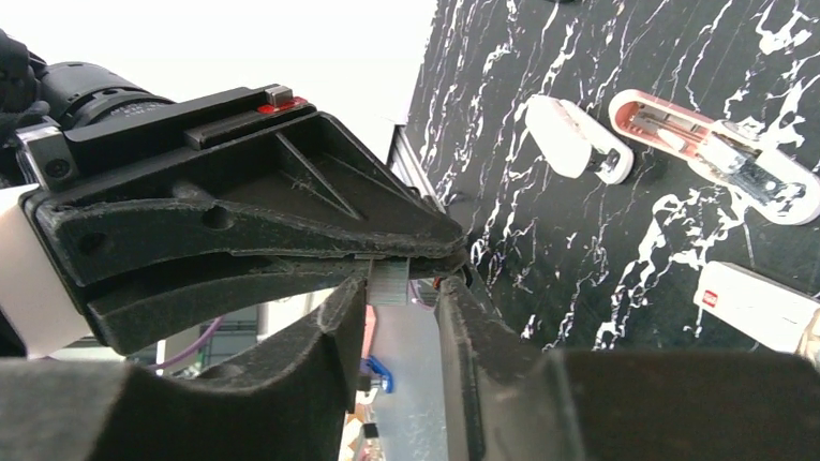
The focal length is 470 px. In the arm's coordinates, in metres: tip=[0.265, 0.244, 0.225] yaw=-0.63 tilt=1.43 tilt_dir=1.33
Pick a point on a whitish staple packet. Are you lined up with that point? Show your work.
Whitish staple packet: at (758, 306)
Where the gripper would land, going straight down: (788, 305)
Error right in the image ≈ -0.013 m
Error up in the image ≈ 0.001 m
Image right, in the arm's axes = (cos(yaw), sin(yaw)) = (cos(-0.63), sin(-0.63)) = (0.808, -0.589)
Image up, in the arm's axes = (-sin(yaw), cos(yaw)) = (0.589, 0.808)
Move = error right * image right + error up * image up = -0.013 * (0.808, -0.589) + 0.001 * (0.589, 0.808) = (-0.010, 0.008) m
Goal = tip + move = (0.265, 0.244) + (-0.010, 0.008) = (0.255, 0.252) m
Length of the move = sqrt((-0.010)^2 + 0.008^2) = 0.013 m
Lined up (within 0.02 m)? 0.013 < 0.02, so yes
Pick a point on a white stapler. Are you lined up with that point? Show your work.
White stapler: at (576, 139)
Where the gripper would land, going straight down: (788, 305)
Error right in the image ≈ -0.096 m
Error up in the image ≈ 0.126 m
Image right, in the arm's axes = (cos(yaw), sin(yaw)) = (cos(-0.63), sin(-0.63)) = (0.808, -0.589)
Image up, in the arm's axes = (-sin(yaw), cos(yaw)) = (0.589, 0.808)
Move = error right * image right + error up * image up = -0.096 * (0.808, -0.589) + 0.126 * (0.589, 0.808) = (-0.003, 0.158) m
Goal = tip + move = (0.265, 0.244) + (-0.003, 0.158) = (0.262, 0.402) m
Length of the move = sqrt((-0.003)^2 + 0.158^2) = 0.158 m
Lined up (within 0.02 m)? 0.158 >= 0.02, so no
